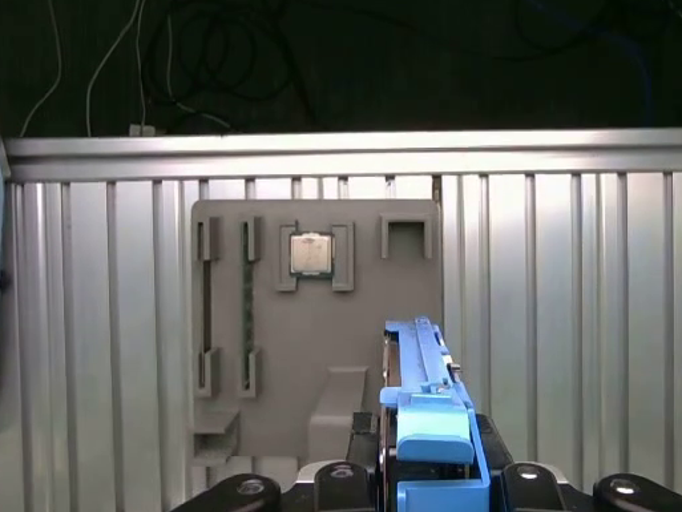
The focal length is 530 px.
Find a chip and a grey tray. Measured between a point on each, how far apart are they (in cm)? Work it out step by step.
Chip: pixel (310, 254), depth ≈ 42.9 cm
Grey tray: pixel (355, 307), depth ≈ 44.1 cm
Difference in the image plane ≈ 5.7 cm
Depth difference = 44.1 - 42.9 = 1.2 cm
Total distance = √(difference in the image plane² + depth difference²) = √(5.7² + 1.2²) = 5.8 cm
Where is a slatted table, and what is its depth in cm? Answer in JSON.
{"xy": [636, 307], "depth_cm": 45.3}
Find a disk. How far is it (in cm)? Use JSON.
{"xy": [420, 369], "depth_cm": 17.8}
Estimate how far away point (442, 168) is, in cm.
44.9
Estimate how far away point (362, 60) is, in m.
1.277
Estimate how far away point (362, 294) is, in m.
0.440
